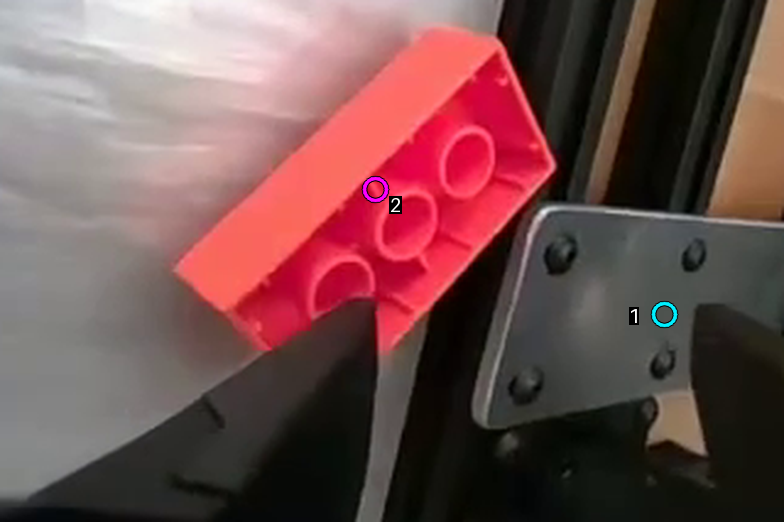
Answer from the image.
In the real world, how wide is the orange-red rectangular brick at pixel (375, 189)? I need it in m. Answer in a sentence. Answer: The orange-red rectangular brick at pixel (375, 189) measures 0.039 metres across.
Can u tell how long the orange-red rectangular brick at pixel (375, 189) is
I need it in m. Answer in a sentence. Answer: The true length of the orange-red rectangular brick at pixel (375, 189), not its pixel size, is 0.067 metres.
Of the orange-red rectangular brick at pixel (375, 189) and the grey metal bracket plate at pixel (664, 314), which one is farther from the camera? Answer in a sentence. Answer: Measured from the camera, the farther of the grey metal bracket plate at pixel (664, 314) and the orange-red rectangular brick at pixel (375, 189) is the grey metal bracket plate.
